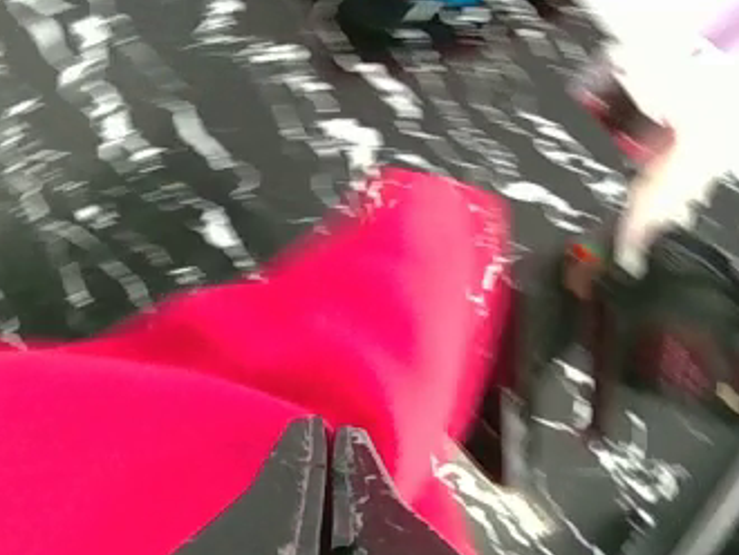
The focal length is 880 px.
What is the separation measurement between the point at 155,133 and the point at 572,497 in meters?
0.382

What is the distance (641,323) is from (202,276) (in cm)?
32.7

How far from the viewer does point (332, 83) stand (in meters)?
0.645

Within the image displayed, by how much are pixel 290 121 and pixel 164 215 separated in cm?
11.7

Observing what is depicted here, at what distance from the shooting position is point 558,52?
2.395 feet

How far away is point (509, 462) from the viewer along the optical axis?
1.139 feet

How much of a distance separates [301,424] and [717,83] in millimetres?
219

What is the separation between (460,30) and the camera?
701 millimetres

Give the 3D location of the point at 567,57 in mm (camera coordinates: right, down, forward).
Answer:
(163, -181, 733)

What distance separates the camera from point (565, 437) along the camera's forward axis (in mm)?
625

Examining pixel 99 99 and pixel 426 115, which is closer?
pixel 99 99

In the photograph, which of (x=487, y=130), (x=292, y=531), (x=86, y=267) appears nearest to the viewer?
(x=292, y=531)

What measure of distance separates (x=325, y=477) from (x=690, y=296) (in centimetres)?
23.1

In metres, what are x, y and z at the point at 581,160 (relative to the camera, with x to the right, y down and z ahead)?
(0.168, -0.093, 0.705)

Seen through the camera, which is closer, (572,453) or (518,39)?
(572,453)

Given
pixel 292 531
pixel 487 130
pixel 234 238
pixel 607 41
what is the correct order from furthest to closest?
1. pixel 607 41
2. pixel 487 130
3. pixel 234 238
4. pixel 292 531

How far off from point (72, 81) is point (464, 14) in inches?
12.27

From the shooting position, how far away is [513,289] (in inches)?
11.98

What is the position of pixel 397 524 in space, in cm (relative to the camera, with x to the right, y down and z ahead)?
(0.3, 2.7, 9.3)

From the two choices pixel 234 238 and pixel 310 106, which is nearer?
pixel 234 238

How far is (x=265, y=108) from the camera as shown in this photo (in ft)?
2.030

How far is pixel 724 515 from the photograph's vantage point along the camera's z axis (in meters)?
0.645

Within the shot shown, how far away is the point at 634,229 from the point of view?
1.007ft
